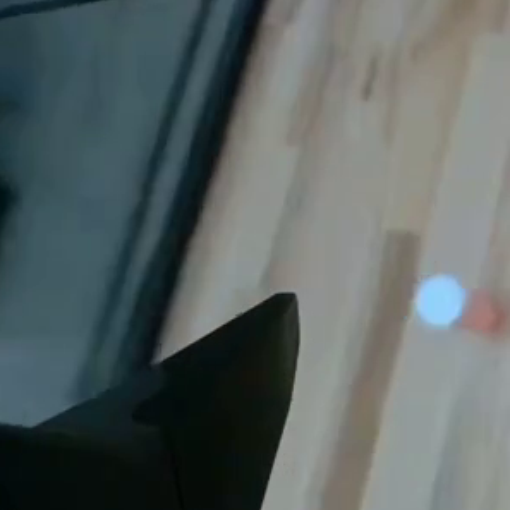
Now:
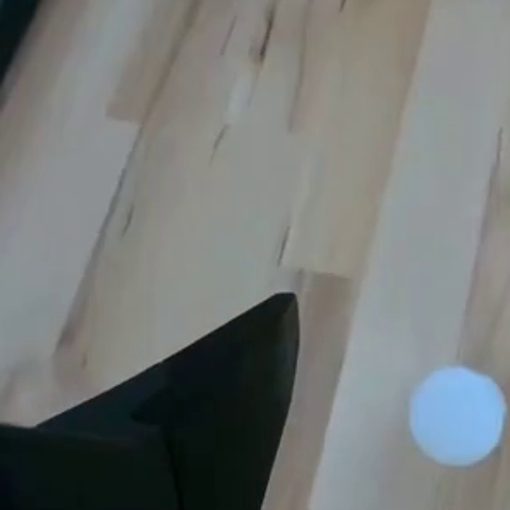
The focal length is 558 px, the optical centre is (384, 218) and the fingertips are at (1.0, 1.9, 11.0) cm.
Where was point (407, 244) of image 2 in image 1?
[453, 211]
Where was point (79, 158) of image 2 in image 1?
[269, 172]
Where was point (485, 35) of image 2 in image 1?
[507, 63]
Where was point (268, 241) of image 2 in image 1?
[371, 214]
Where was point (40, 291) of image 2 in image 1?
[251, 251]
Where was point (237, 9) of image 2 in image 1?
[353, 65]
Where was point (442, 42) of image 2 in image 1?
[478, 71]
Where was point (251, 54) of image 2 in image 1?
[361, 94]
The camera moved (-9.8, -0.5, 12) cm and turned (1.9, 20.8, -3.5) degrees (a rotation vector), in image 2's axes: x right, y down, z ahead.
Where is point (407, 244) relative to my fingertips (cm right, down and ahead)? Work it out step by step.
In image 1: (453, 211)
Lens distortion: small
Corrected for the turn = (453, 211) rotated by (-1.9, -20.8, 3.5) degrees = (247, 228)
Shift in x = 247 - 407 = -160 px
Pixels from centre = 247 - 384 = -137 px
Depth = (focal length * move right - pixels from centre * move ahead) / shift = (558 * (-9.8) - (-137) * 12) / (-160) = (-5468.4 - (-1644)) / (-160) = -3824.4 / (-160) = 23.9 cm
Right of the camera = (x - centre x) * depth / focal length = (407 - 384) * 23.9 / 558 = 1.0 cm
Down from the camera = (y - centre y) * depth / focal length = (244 - 218) * 23.9 / 558 = 1.1 cm
From the fingertips = (right, down, depth) - fingertips = (1.0, 1.1, 23.9) - (1.0, 1.9, 11.0) = (0.0, -0.8, 12.9) cm
Between the fingers? no
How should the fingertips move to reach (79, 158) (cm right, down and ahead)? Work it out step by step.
In image 1: (269, 172)
Lens distortion: small
Corrected for the turn = (269, 172) rotated by (-1.9, -20.8, 3.5) degrees = (33, 170)
Shift in x = 33 - 79 = -46 px
Pixels from centre = 33 - 384 = -351 px
Depth = (focal length * move right - pixels from centre * move ahead) / shift = (558 * (-9.8) - (-351) * 12) / (-46) = (-5468.4 - (-4212)) / (-46) = -1256.4 / (-46) = 27.3 cm
Right of the camera = (x - centre x) * depth / focal length = (79 - 384) * 27.3 / 558 = -14.9 cm
Down from the camera = (y - centre y) * depth / focal length = (158 - 218) * 27.3 / 558 = -2.9 cm
From the fingertips = (right, down, depth) - fingertips = (-14.9, -2.9, 27.3) - (1.0, 1.9, 11.0) = (-15.9, -4.8, 16.3) cm
Between the fingers? no
